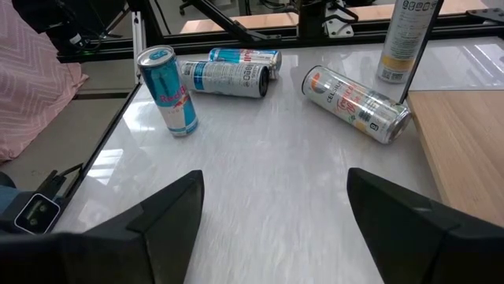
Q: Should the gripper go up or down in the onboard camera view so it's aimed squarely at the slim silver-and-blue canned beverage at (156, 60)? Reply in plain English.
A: To face the slim silver-and-blue canned beverage at (156, 60) head-on, the arm should shift in its camera frame up.
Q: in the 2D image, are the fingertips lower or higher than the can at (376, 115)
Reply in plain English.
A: In the 2D image, the fingertips appear lower than the can at (376, 115).
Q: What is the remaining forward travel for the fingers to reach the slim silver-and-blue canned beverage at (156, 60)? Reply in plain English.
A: Along the tool axis, the slim silver-and-blue canned beverage at (156, 60) sits beyond the tool tip by 9.9 inches.
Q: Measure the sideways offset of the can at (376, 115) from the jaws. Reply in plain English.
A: The left/right gap between the gripper fingers and the can at (376, 115) measures 6.1 inches right.
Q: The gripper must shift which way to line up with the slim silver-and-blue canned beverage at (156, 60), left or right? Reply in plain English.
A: Relative to my fingers, the slim silver-and-blue canned beverage at (156, 60) is on my left.
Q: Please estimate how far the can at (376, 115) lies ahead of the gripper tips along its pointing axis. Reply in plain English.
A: Measured along the approach axis, the fingertips are short of the can at (376, 115) by 9.0 inches.
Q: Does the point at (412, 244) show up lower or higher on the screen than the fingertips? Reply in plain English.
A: In the photo, the point at (412, 244) appears lower than the fingertips.
